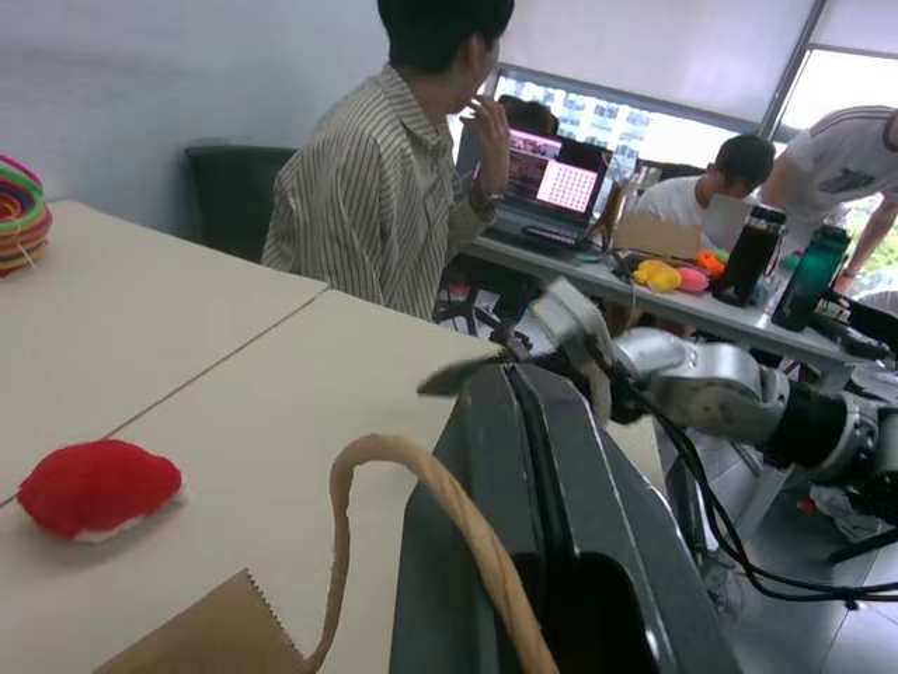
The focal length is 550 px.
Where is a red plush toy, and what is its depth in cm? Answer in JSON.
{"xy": [89, 492], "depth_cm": 29.6}
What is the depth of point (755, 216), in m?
1.158
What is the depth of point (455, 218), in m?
1.097
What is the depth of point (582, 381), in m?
0.393
